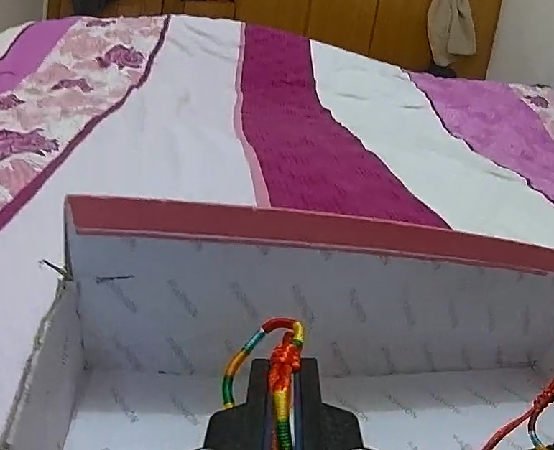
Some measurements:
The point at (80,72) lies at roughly 81.6 cm from the camera.
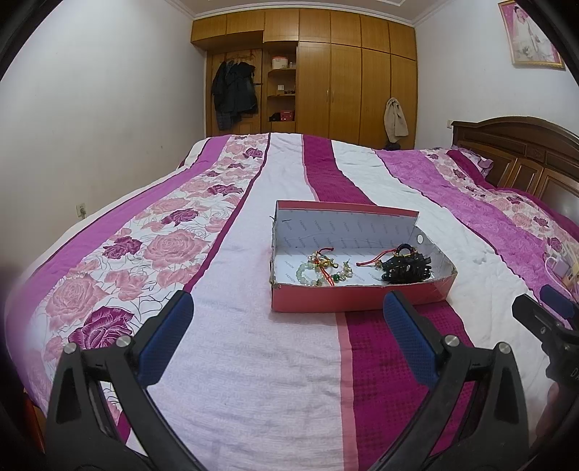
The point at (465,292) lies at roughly 27.0 cm from the camera.
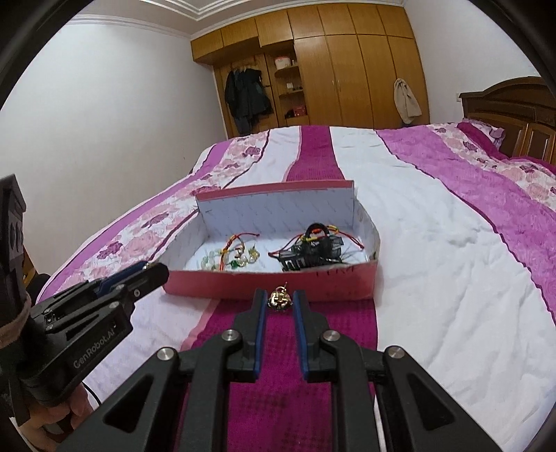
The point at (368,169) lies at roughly 61.0 cm from the camera.
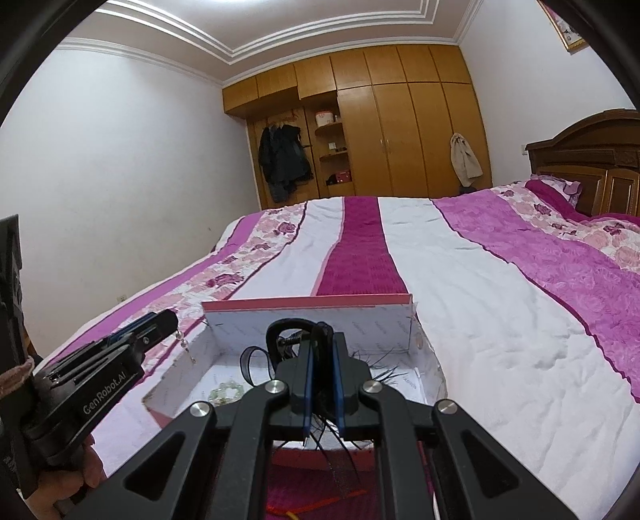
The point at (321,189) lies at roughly 304.1 cm from the camera.
